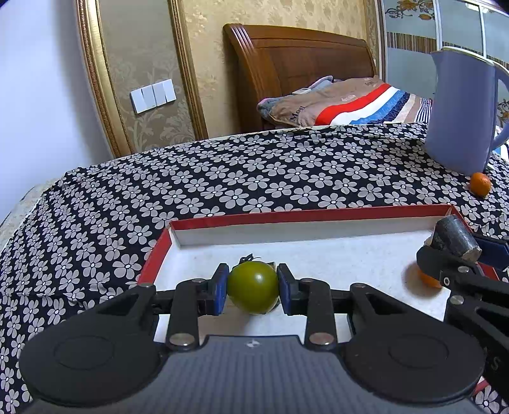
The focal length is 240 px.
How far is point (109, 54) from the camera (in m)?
0.58
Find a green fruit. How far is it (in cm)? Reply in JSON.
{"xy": [251, 288], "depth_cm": 12.9}
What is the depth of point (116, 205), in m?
0.35
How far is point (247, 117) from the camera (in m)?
1.10
